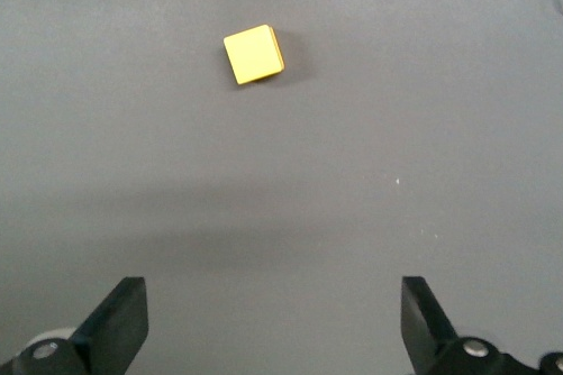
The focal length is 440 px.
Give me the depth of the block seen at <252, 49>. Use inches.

18.0

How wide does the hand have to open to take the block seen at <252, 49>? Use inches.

2.1

